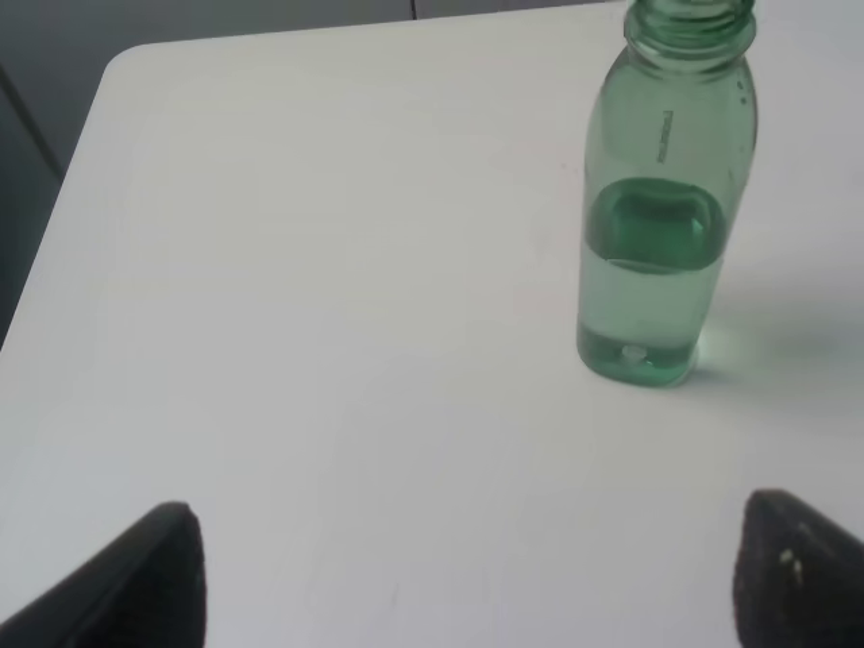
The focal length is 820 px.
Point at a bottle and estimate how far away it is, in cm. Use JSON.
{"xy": [662, 230], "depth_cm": 34.6}
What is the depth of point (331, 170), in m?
0.564
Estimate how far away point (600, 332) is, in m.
0.421
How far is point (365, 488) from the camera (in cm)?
41.4
